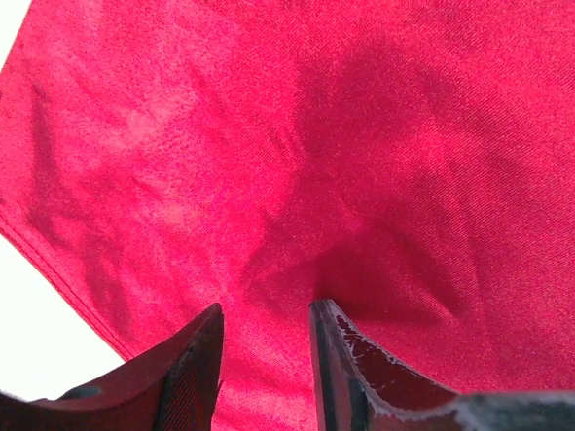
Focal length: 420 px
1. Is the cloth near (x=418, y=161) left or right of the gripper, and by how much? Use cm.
4 right
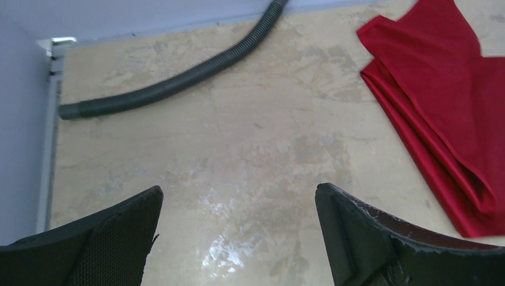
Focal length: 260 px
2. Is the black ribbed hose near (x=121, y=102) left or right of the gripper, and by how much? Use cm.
18 left
